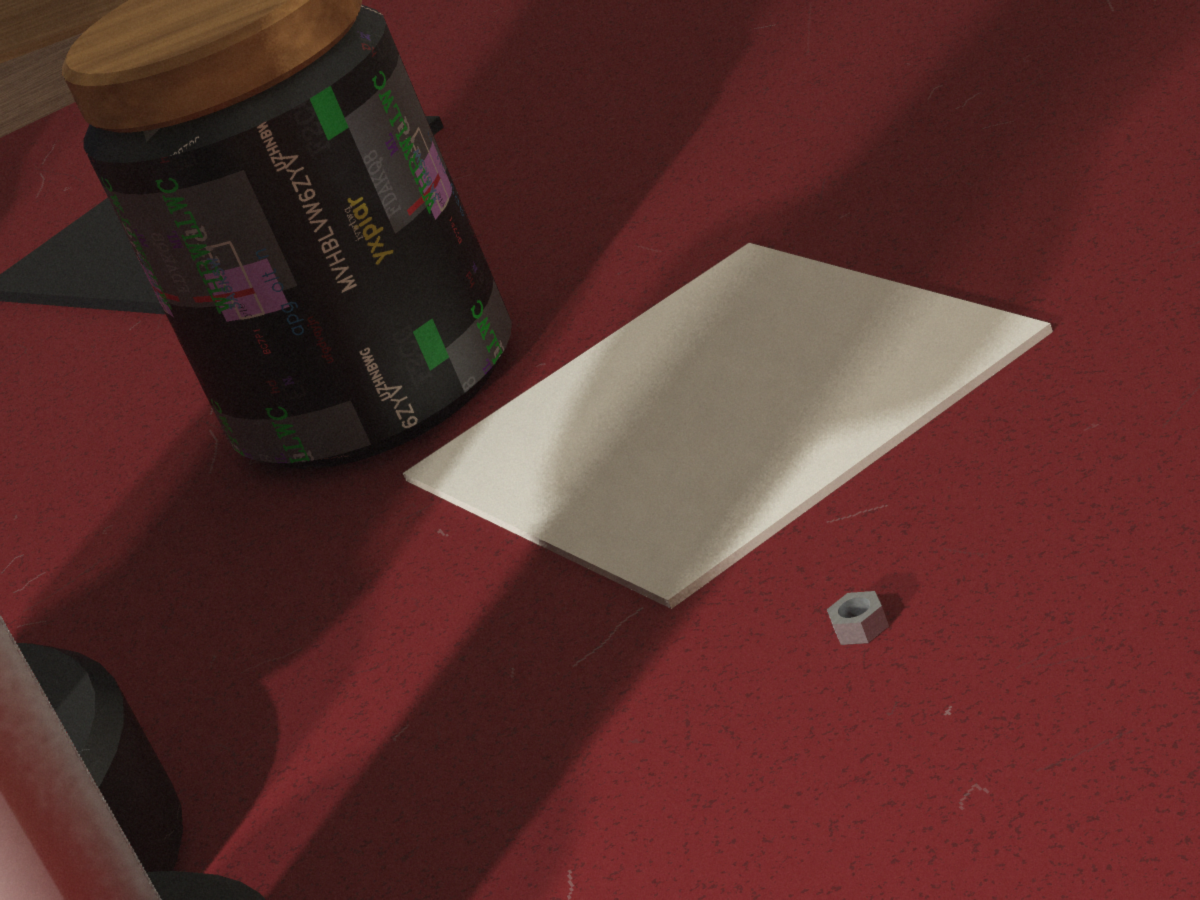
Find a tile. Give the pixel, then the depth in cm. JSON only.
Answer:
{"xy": [721, 416], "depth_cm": 56.0}

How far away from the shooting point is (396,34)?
882mm

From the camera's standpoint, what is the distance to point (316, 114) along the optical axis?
1.864 ft

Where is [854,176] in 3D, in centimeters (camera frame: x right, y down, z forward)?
(6.5, -7.0, 64.9)

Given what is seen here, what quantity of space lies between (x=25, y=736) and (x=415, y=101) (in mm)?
266

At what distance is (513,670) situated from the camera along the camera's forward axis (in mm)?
506

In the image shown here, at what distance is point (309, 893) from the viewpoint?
466mm

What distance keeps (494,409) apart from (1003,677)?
7.62 inches

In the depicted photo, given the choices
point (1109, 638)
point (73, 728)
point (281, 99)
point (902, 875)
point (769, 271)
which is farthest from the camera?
point (769, 271)

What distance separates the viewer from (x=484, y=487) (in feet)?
1.87

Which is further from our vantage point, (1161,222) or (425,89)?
(425,89)

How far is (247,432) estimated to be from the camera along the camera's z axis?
2.003 feet

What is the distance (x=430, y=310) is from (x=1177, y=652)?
0.22m

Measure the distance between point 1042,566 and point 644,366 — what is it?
14.7 centimetres

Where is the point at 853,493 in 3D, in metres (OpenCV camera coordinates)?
(0.052, 0.009, 0.518)

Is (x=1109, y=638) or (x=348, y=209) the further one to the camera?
(x=348, y=209)

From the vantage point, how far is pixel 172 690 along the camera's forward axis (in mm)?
547

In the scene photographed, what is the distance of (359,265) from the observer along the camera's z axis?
0.58 metres
